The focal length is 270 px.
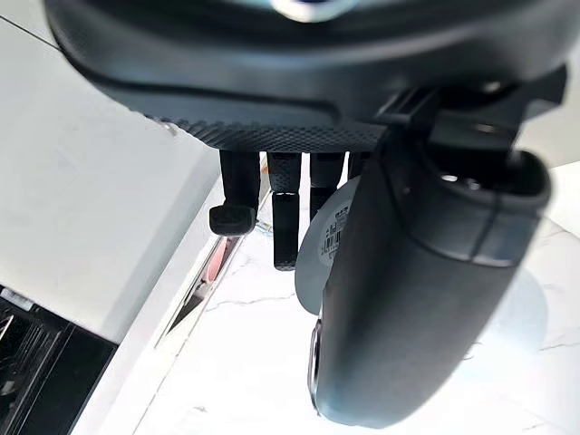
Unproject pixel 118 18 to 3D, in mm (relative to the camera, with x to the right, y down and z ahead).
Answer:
(-26, -30, 38)

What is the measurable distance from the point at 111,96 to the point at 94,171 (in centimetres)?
57.7

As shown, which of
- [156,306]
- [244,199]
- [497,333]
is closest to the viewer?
[497,333]

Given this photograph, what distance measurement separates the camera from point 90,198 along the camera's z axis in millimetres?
499

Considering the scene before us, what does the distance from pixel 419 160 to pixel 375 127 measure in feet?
0.082

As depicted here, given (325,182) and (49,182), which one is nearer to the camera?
(325,182)

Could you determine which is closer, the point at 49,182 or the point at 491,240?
the point at 491,240

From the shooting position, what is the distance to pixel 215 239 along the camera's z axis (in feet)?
1.801

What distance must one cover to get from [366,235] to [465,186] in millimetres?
18

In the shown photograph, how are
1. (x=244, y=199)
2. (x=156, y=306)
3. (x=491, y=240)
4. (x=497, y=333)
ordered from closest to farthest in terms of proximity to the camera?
1. (x=491, y=240)
2. (x=497, y=333)
3. (x=244, y=199)
4. (x=156, y=306)

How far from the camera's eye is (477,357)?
0.091 metres

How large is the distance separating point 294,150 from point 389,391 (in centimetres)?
8.4

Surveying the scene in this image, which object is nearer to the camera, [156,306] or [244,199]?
[244,199]

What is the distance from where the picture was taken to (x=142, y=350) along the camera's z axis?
18.43 inches

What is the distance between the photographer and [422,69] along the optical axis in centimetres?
4.2

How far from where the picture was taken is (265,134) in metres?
0.086

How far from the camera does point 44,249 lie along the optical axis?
48.6 cm

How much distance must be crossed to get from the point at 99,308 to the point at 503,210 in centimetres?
61.9

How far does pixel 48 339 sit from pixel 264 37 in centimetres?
67.1

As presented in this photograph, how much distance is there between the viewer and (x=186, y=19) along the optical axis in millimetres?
38

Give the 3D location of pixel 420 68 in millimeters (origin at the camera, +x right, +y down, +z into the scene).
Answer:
(18, -25, 42)

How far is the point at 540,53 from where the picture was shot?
1.55 inches

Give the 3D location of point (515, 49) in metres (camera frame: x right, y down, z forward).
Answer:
(0.031, -0.026, 0.039)
